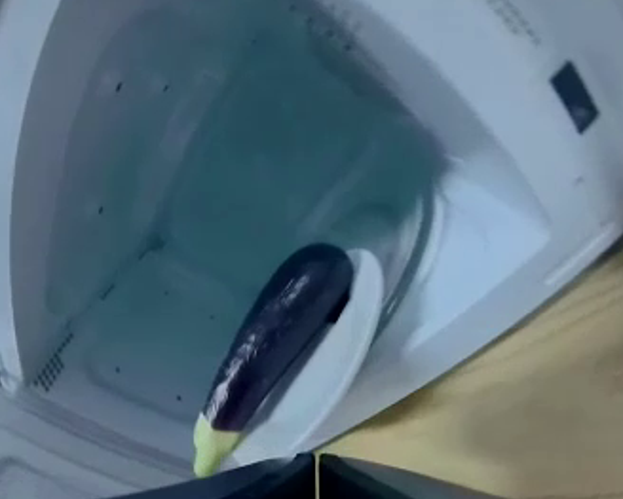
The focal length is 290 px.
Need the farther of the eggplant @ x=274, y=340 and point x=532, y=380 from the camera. the eggplant @ x=274, y=340
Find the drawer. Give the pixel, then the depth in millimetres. not in the image
